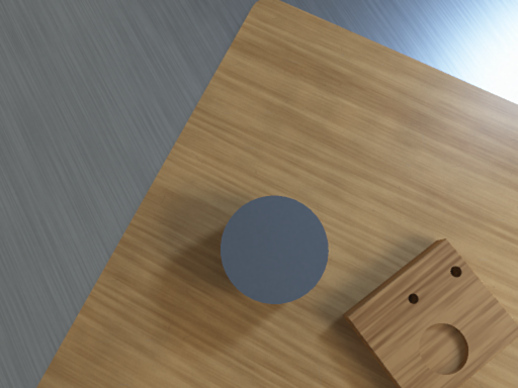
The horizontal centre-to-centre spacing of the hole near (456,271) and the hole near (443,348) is 2 in.
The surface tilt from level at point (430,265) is 0 deg.
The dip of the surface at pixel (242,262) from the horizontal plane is 0 deg.
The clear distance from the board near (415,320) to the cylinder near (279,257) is 1 in.
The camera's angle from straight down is 12 deg.
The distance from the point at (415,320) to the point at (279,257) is 4 in.
